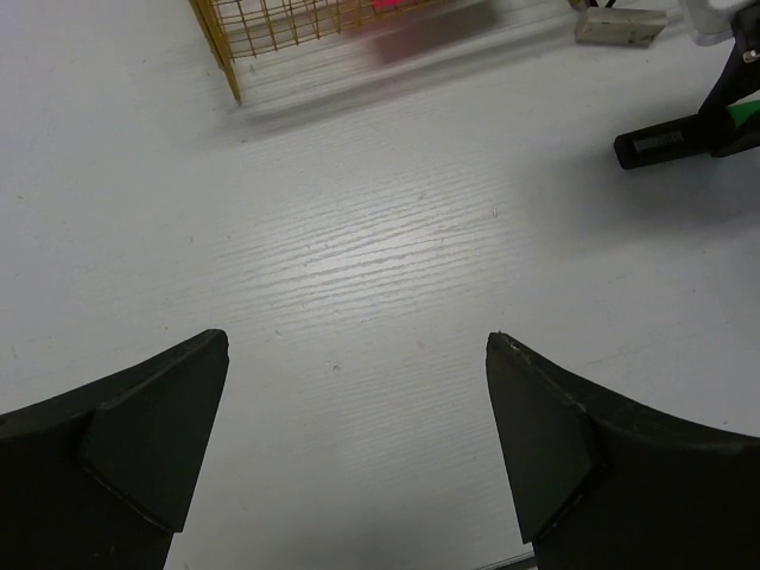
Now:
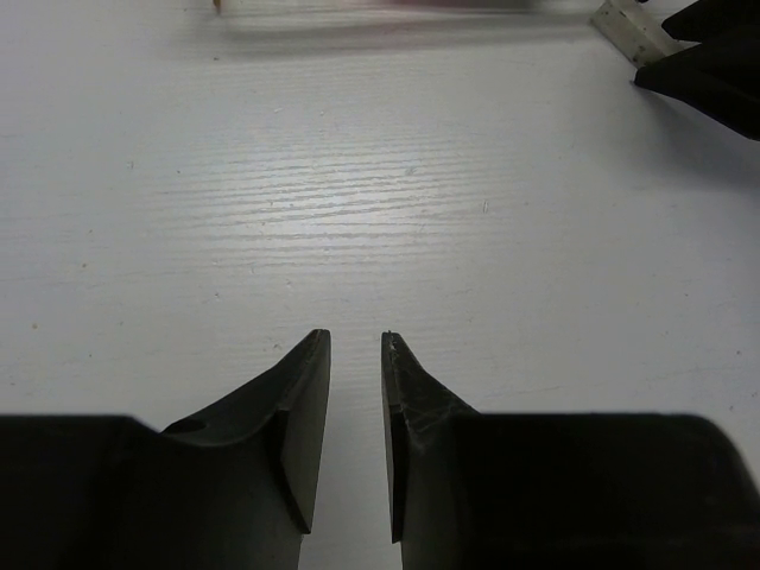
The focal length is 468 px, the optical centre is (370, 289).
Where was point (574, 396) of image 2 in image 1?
[617, 365]
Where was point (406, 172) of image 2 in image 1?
[418, 197]
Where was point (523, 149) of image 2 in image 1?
[517, 155]
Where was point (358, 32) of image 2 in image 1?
[354, 93]
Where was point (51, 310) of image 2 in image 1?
hidden
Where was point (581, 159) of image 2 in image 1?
[572, 153]
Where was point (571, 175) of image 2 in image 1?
[566, 168]
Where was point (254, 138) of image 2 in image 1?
[285, 197]
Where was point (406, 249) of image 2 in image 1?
[432, 263]
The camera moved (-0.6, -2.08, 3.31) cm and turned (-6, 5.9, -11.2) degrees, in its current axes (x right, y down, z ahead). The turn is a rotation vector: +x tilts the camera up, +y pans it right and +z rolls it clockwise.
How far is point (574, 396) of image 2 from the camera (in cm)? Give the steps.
Same point in image 1: (617, 365)
Lens distortion: small
Corrected for the turn = (617, 365) rotated by (6, -5.9, 11.2) degrees = (542, 352)
Shift in y = 352 - 396 = -44 px
Pixels from centre = 352 - 289 = 63 px
Depth = (focal length * move down - pixels from centre * move ahead) / shift = (468 * (-2.08) - 63 * 3.31) / (-44) = (-973.44 - 208.53) / (-44) = -1181.97 / (-44) = 26.9 cm
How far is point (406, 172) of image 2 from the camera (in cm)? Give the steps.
Same point in image 1: (418, 197)
Lens distortion: small
Corrected for the turn = (418, 197) rotated by (6, -5.9, 11.2) degrees = (393, 153)
Shift in y = 153 - 172 = -19 px
Pixels from centre = 153 - 289 = -136 px
Depth = (focal length * move down - pixels from centre * move ahead) / shift = (468 * (-2.08) - (-136) * 3.31) / (-19) = (-973.44 - (-450.16)) / (-19) = -523.28 / (-19) = 27.5 cm
